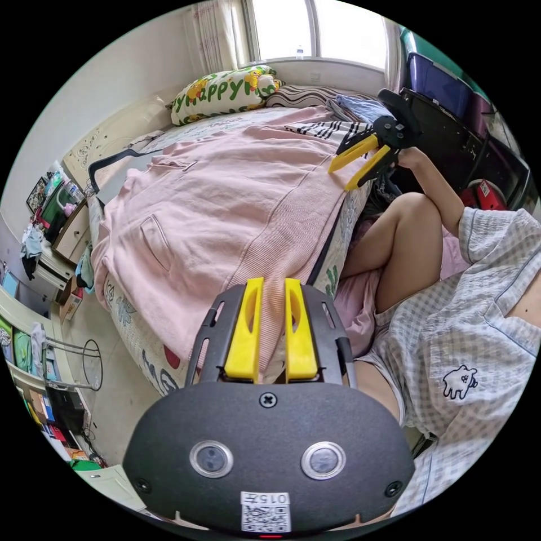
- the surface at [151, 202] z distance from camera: 0.314 metres
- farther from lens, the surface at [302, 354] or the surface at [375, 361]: the surface at [375, 361]
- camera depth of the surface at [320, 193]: 0.260 metres
